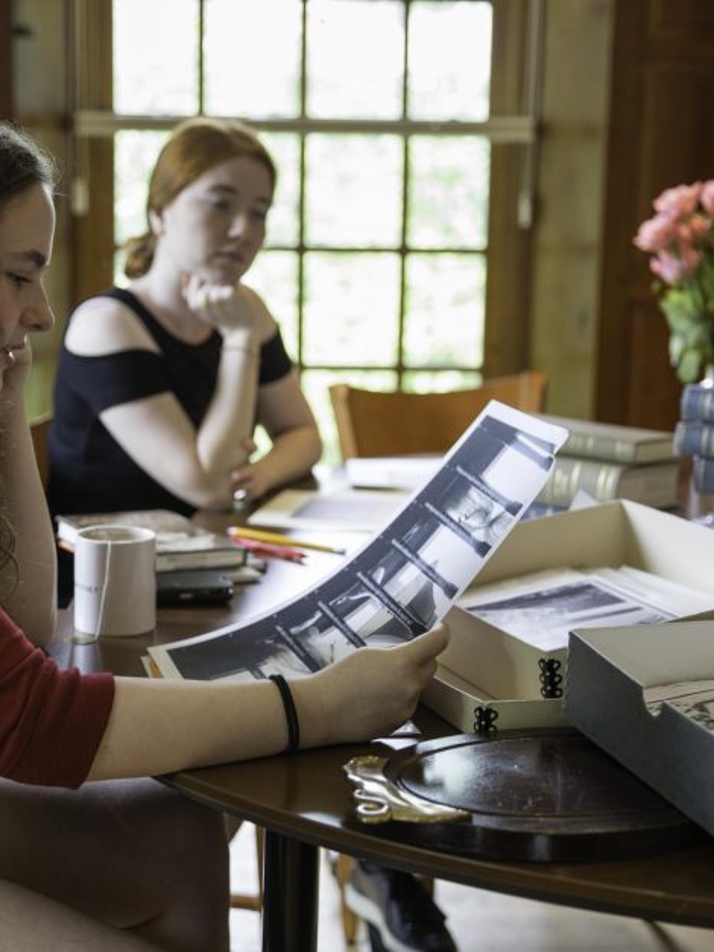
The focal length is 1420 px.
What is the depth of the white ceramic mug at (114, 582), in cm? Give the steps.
Endpoints: (113, 525), (113, 638)
Real size ≈ 10.8 cm
Apparent size = 638 - 525 = 113 px
Depth = focal length * real size / apparent size = 1420 * 10.8 / 113 = 135.7 cm
